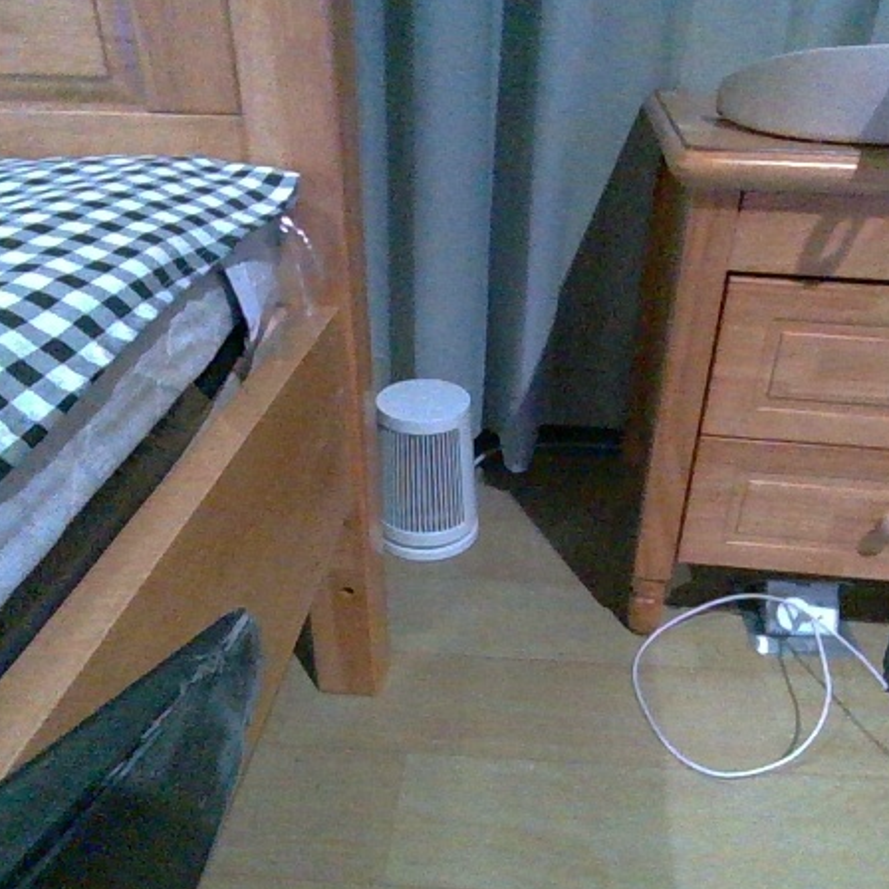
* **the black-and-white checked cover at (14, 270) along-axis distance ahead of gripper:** 22.0 centimetres.
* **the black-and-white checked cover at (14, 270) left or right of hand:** Left.
